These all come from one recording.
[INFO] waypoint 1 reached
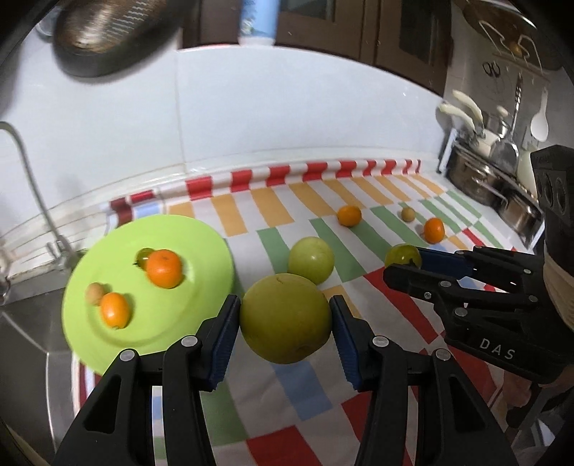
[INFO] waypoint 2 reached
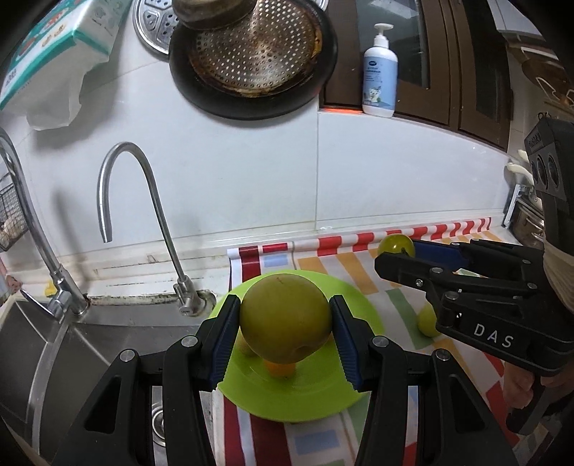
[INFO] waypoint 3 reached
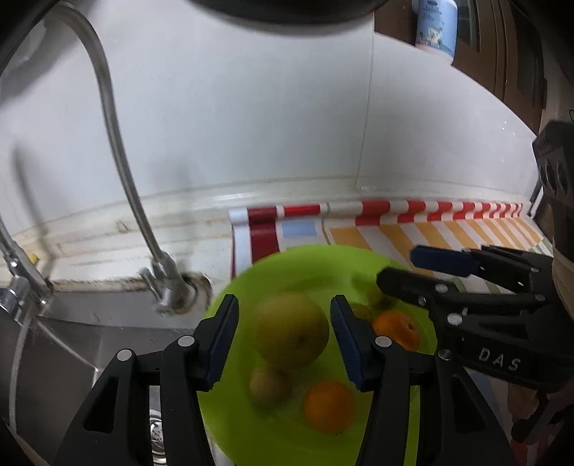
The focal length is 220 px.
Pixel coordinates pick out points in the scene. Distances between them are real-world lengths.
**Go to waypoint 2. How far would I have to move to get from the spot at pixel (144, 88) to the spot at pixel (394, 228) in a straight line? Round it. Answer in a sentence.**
They're about 0.50m apart.

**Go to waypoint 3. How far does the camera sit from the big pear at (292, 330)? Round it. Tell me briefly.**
0.09m.

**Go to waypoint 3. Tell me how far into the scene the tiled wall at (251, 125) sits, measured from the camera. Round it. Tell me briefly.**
Around 0.20m.

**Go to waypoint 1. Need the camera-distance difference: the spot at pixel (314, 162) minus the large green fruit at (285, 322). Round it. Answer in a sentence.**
I'd say 0.29m.

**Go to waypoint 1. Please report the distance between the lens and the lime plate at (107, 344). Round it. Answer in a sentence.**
The lime plate at (107, 344) sits about 0.14m away.

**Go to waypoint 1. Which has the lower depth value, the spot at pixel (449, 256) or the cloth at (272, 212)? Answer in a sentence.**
The spot at pixel (449, 256) is closest.

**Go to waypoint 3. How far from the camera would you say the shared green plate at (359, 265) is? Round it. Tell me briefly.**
About 0.21m from the camera.

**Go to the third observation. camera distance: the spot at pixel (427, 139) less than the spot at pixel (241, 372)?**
no

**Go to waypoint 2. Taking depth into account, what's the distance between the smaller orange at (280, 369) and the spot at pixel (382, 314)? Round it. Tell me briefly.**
Looks like 0.17m.

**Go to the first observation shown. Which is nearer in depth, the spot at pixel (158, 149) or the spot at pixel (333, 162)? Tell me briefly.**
Closer: the spot at pixel (158, 149)

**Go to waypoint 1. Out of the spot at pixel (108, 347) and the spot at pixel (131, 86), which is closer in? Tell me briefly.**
The spot at pixel (108, 347), by the look of it.

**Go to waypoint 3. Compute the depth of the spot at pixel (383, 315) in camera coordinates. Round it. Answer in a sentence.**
I'd say 0.14m.

